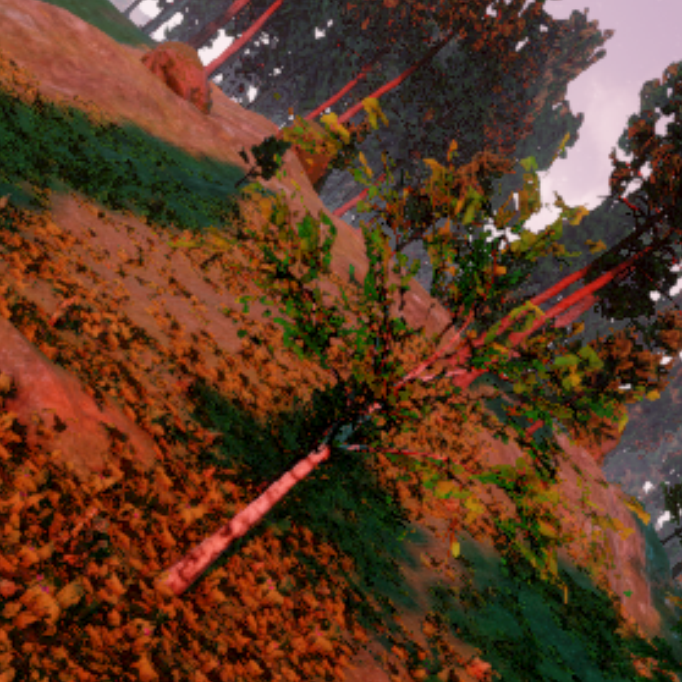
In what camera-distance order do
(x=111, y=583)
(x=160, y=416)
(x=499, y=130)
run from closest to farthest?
(x=111, y=583) < (x=160, y=416) < (x=499, y=130)

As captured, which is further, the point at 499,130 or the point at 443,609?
the point at 499,130

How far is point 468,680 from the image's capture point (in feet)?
49.1

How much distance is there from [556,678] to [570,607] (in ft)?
13.6

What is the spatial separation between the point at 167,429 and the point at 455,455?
14.4 metres

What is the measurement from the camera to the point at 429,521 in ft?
69.8

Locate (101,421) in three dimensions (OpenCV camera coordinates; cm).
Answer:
(-407, 141, 1301)

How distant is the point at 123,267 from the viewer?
76.8ft

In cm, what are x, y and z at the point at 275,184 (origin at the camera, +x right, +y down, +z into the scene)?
(-389, -850, 4662)

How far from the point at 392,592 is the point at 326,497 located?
2.63 metres

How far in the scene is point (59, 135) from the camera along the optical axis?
3342cm

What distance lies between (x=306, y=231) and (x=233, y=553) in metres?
5.82

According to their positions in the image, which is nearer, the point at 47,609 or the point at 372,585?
the point at 47,609

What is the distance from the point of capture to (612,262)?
41.4 meters

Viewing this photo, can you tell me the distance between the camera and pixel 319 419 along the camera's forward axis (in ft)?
52.0

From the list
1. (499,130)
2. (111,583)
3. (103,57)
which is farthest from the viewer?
(499,130)

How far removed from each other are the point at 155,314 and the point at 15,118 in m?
15.1

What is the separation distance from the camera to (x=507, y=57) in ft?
227

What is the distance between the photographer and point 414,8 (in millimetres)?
68283

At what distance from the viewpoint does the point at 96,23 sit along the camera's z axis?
70730 millimetres

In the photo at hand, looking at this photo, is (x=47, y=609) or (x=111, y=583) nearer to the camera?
(x=47, y=609)

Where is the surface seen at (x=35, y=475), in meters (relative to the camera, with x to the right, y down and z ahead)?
(-4.18, 1.86, 10.32)

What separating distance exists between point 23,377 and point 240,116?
153 ft
